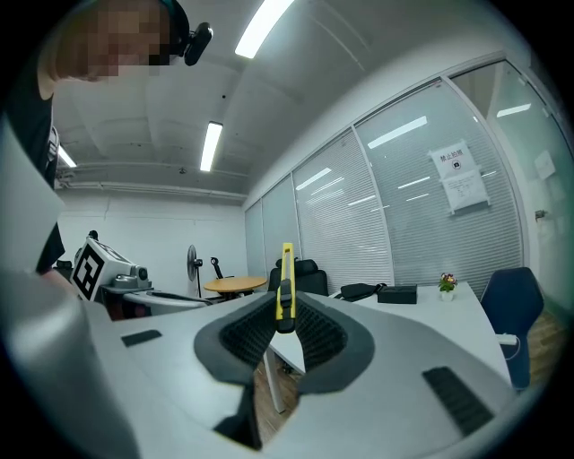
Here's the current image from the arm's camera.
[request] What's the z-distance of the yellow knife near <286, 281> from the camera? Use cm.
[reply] 11.9 cm
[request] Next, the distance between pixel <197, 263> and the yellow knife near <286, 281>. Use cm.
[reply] 304.2 cm
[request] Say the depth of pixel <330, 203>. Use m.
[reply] 1.433 m
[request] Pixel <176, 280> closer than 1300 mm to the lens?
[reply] No
